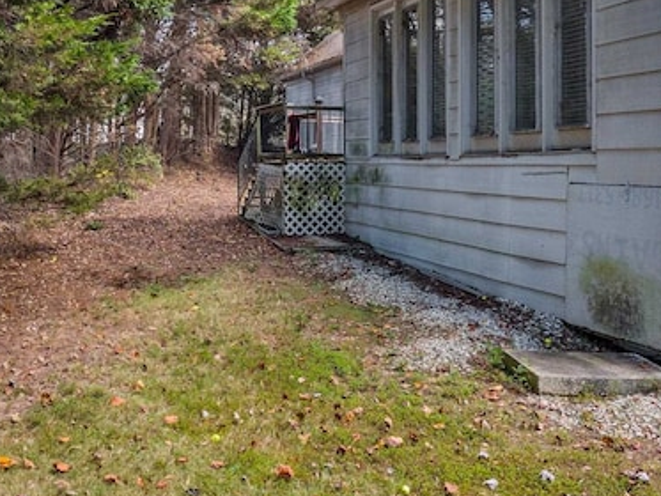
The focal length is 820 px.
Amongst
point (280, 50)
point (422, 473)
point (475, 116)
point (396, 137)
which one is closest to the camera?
point (422, 473)

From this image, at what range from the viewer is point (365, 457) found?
13.2 ft

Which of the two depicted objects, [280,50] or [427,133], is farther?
[280,50]

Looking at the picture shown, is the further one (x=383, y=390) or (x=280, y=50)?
(x=280, y=50)

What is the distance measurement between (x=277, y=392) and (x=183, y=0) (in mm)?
13554

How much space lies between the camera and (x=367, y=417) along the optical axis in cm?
455

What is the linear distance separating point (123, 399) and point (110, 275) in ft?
12.3

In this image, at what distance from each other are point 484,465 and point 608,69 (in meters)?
3.06

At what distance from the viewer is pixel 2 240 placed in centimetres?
896

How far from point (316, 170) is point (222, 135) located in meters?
16.6

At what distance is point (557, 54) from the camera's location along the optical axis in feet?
20.6

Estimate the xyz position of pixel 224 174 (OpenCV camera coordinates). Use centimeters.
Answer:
(-274, -192, 2176)

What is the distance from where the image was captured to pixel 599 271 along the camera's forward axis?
574 cm

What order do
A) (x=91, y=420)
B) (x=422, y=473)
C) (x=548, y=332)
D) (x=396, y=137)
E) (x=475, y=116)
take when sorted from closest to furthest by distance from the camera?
(x=422, y=473) → (x=91, y=420) → (x=548, y=332) → (x=475, y=116) → (x=396, y=137)

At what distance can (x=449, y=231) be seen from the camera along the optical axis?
807 cm

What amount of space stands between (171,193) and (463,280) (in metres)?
10.4

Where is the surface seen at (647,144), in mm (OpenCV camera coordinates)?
(2059, -674, 5192)

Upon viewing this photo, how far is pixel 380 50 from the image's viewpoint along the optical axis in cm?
979

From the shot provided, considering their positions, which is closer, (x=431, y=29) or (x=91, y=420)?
(x=91, y=420)

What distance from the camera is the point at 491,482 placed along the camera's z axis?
12.1 ft

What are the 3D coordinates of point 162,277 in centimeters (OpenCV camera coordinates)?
(-165, 29, 832)

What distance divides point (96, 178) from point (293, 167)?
2764 mm

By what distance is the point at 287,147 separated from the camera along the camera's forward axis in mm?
11675
